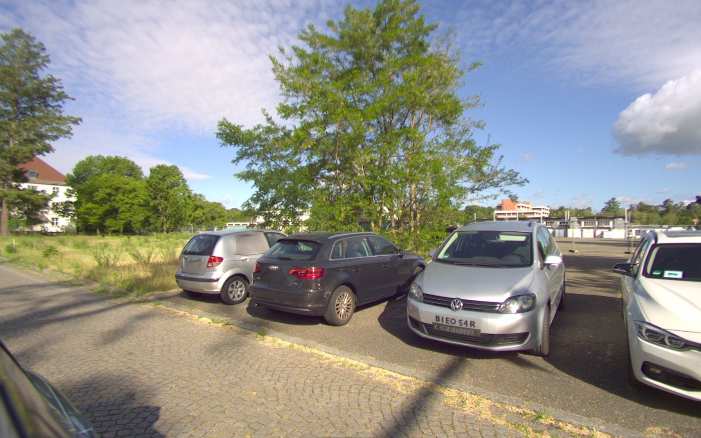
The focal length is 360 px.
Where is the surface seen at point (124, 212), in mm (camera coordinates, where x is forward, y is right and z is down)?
(62399, -37780, -924)

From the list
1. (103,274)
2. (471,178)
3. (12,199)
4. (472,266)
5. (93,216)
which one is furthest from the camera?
(93,216)

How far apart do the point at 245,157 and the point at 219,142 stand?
0.94 metres

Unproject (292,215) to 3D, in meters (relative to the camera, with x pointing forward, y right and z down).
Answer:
(11.14, -1.61, -0.07)

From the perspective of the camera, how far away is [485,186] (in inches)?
691

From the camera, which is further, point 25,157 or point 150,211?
point 150,211

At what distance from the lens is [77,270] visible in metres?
11.8

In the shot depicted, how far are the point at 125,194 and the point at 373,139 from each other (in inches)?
2557

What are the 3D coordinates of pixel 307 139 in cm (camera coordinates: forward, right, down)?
(1163, -118, -242)

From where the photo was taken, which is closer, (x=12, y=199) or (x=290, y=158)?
(x=290, y=158)

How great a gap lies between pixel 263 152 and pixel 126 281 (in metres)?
5.57

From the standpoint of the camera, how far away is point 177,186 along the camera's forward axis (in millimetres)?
59741

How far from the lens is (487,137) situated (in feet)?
52.2

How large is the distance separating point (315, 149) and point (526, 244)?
7771 mm

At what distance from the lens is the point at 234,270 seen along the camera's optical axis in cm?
724

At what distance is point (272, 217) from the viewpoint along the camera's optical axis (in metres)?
12.4

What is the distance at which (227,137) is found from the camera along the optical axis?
37.0ft

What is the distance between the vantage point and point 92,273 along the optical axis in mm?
11044

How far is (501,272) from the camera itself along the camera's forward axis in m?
4.47

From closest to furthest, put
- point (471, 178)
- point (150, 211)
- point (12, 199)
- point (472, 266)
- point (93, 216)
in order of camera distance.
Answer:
point (472, 266), point (471, 178), point (12, 199), point (150, 211), point (93, 216)

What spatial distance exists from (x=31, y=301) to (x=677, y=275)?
10508 mm

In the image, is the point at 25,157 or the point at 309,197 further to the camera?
the point at 25,157

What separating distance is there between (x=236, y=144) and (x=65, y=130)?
198 ft
